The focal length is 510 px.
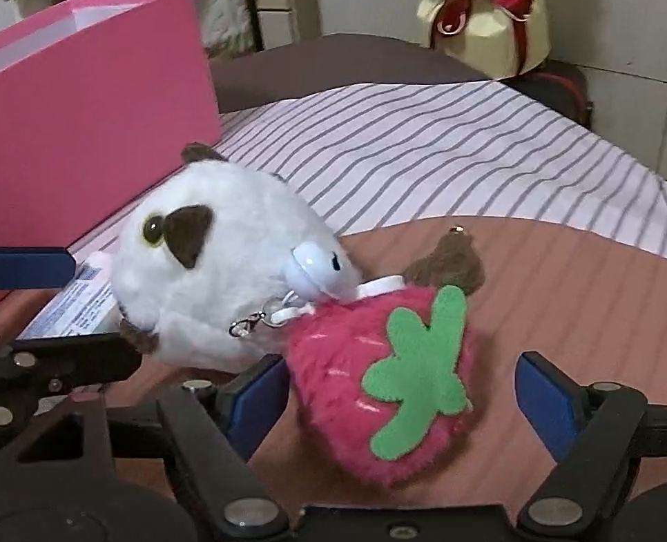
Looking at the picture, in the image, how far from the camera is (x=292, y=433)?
168mm

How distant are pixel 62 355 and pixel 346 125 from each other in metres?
0.224

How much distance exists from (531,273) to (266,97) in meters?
0.253

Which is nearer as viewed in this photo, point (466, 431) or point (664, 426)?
point (664, 426)

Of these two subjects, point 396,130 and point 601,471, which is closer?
point 601,471

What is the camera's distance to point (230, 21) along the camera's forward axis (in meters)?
1.169

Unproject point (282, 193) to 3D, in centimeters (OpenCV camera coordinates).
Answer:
(-1.7, -2.5, 16.7)

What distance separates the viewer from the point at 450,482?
0.146 m

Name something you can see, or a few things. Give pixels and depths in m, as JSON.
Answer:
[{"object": "striped sheet", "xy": [465, 147], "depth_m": 0.302}, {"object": "pink plush strawberry", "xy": [389, 382], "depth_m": 0.134}]

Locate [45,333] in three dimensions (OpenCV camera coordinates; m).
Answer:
(-0.120, 0.027, 0.189)

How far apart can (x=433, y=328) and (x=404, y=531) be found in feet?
0.305

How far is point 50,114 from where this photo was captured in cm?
23.2

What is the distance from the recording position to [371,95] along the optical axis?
0.344 meters

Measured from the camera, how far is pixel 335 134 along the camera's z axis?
12.00 inches

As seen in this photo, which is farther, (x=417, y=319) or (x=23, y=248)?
(x=23, y=248)

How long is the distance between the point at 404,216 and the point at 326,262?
0.096 metres

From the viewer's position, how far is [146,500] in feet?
0.194

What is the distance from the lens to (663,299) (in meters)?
0.185
